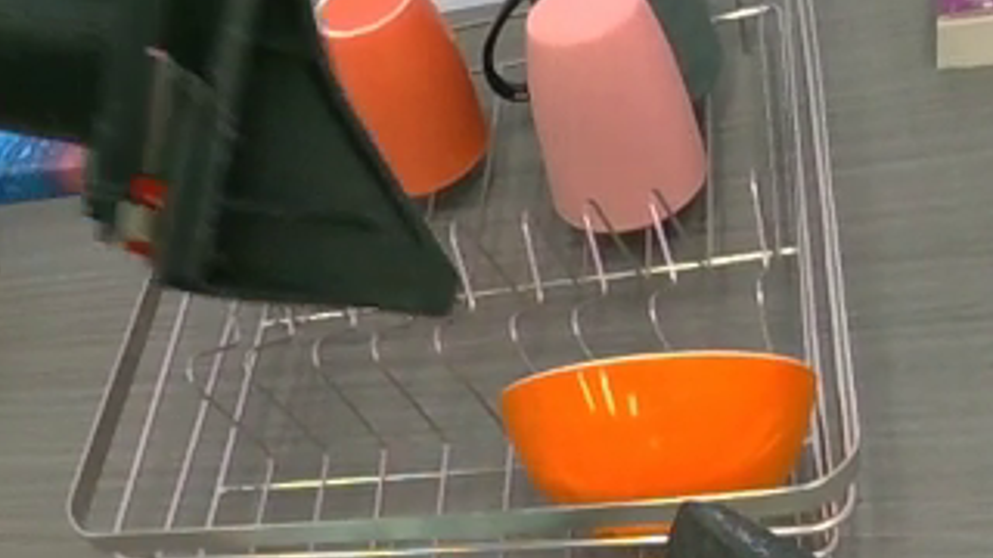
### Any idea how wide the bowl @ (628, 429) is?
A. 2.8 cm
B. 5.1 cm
B

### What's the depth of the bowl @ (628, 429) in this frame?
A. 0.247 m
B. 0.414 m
B

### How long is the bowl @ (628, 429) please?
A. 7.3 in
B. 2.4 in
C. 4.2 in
C

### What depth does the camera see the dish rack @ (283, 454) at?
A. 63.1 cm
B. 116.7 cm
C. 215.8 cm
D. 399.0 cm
A

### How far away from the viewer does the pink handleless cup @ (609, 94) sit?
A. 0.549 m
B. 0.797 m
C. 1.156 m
A

